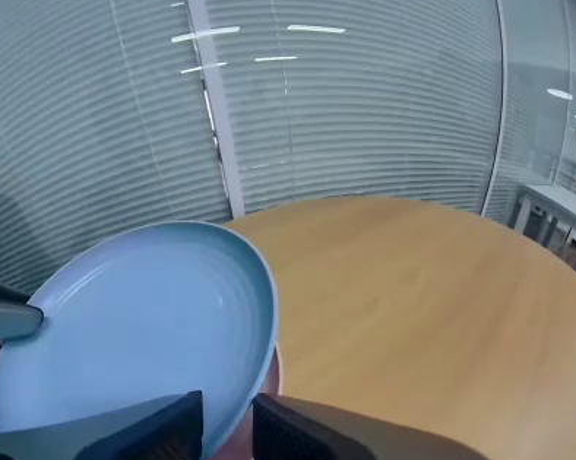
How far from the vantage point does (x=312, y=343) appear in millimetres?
231

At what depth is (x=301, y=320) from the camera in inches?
10.38

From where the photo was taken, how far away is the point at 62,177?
1.307 ft

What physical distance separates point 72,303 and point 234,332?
6.63 inches

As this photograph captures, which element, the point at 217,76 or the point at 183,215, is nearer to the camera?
the point at 217,76

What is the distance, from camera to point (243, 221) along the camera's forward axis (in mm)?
554

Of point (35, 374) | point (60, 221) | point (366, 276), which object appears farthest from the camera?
point (60, 221)

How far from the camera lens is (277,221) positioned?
537 millimetres

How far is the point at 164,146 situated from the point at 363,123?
1.789 ft

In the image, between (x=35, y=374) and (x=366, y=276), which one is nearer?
(x=35, y=374)

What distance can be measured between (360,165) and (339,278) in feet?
1.564

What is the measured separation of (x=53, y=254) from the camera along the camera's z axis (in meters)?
0.441

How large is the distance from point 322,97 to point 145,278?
2.018 ft

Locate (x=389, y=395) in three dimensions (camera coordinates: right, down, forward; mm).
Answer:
(108, 149, 177)

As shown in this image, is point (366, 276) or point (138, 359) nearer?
point (138, 359)

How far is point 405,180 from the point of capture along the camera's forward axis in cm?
78.8

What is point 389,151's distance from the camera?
0.720 m

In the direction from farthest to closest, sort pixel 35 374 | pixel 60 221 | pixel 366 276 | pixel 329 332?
1. pixel 60 221
2. pixel 366 276
3. pixel 329 332
4. pixel 35 374

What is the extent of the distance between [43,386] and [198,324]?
14.8 cm

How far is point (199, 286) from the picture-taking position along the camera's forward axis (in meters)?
0.163

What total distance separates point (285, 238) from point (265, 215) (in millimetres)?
143

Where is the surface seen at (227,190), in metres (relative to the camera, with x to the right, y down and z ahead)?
(-0.159, -0.110, 0.591)

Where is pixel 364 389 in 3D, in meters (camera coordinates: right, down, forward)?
(0.084, 0.147, 0.183)
